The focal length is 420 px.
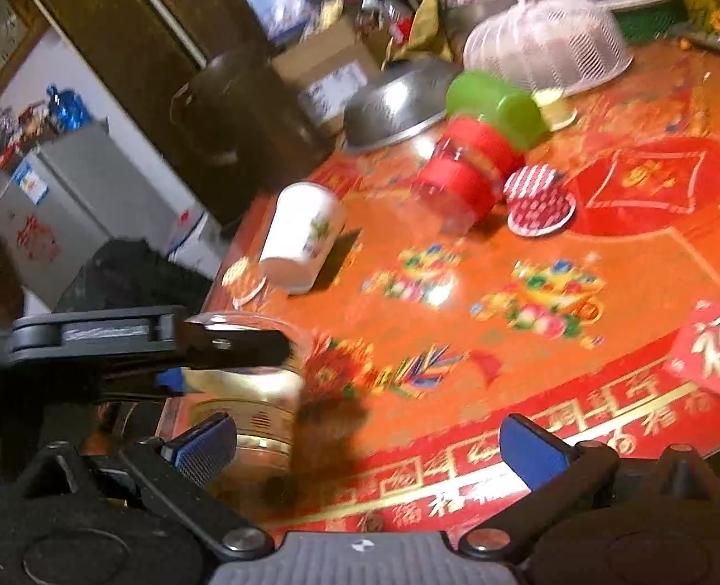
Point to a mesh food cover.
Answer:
(546, 44)

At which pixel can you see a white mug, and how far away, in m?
[302,236], 0.347 m

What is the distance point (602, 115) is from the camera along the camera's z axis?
324 mm

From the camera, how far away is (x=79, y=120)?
1.430 m

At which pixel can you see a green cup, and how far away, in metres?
(497, 105), 0.321 metres

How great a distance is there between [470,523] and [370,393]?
106 millimetres

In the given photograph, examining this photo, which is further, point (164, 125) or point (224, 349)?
point (164, 125)

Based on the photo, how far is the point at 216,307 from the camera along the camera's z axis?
18.67 inches

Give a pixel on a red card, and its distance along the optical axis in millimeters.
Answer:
[719, 353], 136 millimeters

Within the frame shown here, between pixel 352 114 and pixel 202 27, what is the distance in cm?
79.6

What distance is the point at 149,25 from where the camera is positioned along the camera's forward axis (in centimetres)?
95.8

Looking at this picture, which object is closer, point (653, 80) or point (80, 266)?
point (653, 80)

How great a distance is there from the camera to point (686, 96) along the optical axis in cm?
27.4

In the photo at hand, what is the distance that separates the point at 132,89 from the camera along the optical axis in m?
1.069

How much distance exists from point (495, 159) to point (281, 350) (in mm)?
193

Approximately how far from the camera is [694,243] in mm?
181

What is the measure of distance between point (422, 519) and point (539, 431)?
9.4 centimetres

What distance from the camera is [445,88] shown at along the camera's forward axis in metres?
0.526

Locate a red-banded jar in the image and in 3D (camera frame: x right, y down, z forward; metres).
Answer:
[463, 175], at (0.069, -0.079, 0.267)

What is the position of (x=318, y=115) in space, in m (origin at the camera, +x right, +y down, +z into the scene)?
(-0.079, -0.338, 0.743)

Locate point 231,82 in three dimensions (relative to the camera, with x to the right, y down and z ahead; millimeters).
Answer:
(-203, -333, 577)

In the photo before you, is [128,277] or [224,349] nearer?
[224,349]

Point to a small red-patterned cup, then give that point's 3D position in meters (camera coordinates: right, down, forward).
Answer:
(539,200), at (0.114, -0.060, 0.244)
